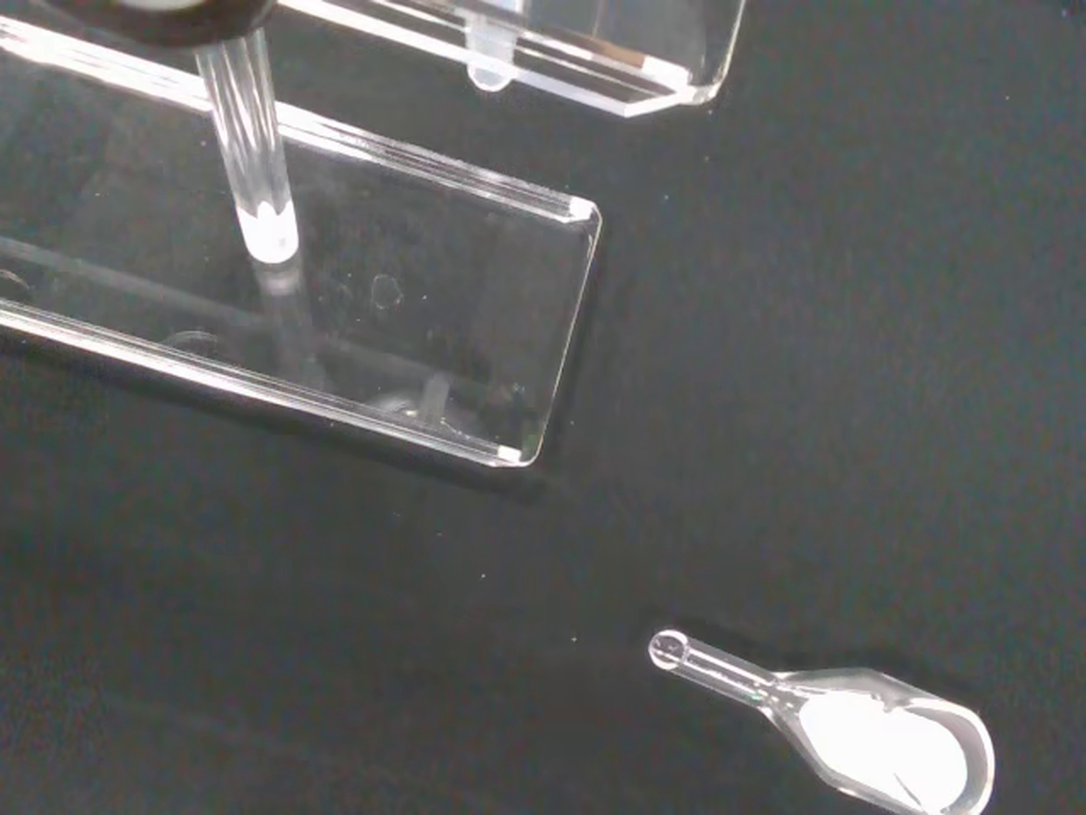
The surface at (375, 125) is 0 mm above the table.
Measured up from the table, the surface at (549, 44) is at 182 mm.
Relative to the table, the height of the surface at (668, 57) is 185 mm.
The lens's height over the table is 314 mm.
